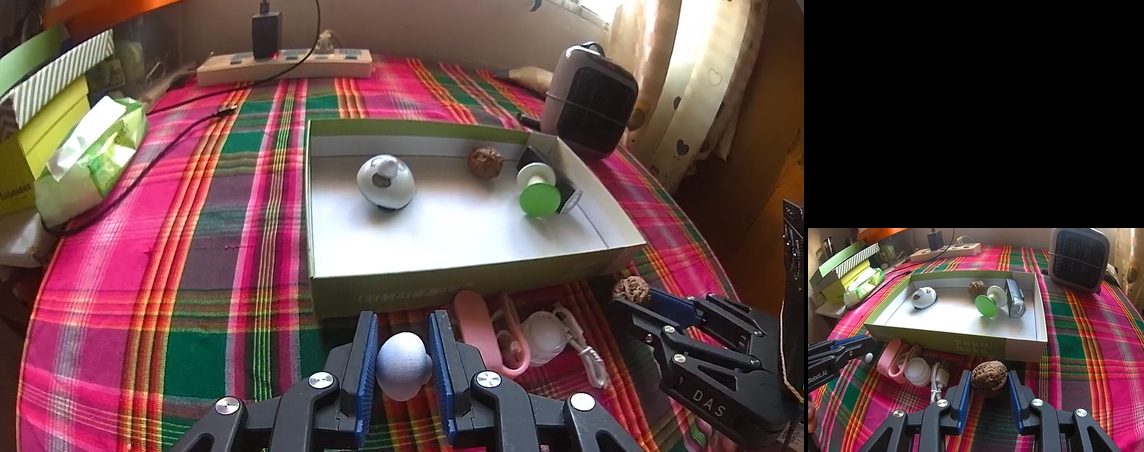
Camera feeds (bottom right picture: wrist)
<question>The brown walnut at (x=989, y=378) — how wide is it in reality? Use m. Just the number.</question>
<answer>0.026</answer>
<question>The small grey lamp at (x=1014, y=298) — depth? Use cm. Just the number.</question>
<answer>18.2</answer>
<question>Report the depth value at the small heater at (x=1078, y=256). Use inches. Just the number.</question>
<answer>7.7</answer>
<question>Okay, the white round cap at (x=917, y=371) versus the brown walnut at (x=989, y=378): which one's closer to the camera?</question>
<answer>brown walnut</answer>
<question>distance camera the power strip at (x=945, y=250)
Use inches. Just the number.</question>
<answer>15.6</answer>
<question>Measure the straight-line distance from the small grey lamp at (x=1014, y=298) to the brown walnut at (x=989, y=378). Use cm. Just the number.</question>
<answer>11.6</answer>
